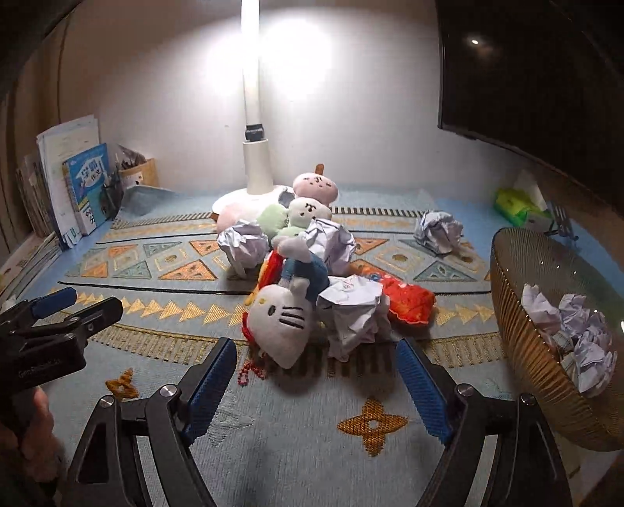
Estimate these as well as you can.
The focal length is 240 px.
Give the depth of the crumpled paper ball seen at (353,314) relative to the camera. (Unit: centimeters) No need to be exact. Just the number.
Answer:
14
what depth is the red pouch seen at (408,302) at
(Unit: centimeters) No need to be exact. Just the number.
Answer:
19
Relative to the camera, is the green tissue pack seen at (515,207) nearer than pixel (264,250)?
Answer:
nope
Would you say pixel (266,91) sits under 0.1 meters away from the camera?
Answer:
nope
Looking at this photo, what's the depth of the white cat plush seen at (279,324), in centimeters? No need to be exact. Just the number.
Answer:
15
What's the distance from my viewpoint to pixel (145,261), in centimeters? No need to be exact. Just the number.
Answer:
28
